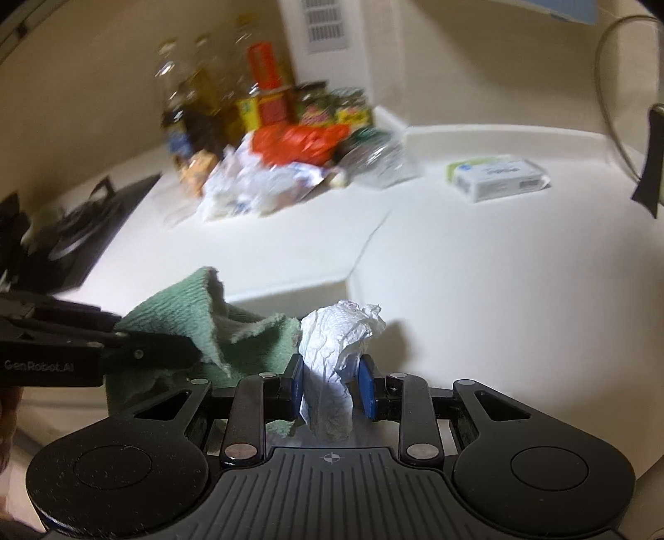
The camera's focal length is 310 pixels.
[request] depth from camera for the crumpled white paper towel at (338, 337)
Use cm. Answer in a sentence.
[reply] The depth of the crumpled white paper towel at (338, 337) is 13.4 centimeters.
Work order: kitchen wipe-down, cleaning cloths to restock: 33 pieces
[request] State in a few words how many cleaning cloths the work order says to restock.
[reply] 33 pieces
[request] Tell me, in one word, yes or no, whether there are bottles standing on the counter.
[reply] Yes
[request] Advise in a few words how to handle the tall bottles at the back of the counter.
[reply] Grip firmly and keep upright.
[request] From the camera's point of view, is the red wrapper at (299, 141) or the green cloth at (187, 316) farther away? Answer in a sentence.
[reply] Between the green cloth at (187, 316) and the red wrapper at (299, 141), the more distant from the lens is the red wrapper.
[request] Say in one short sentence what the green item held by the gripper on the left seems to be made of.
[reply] It seems to be made of soft, textured fabric.
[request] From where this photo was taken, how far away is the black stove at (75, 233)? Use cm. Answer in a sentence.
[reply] The distance between the lens and the black stove at (75, 233) is 45.4 centimeters.
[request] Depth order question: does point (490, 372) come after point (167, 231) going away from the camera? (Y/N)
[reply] N.
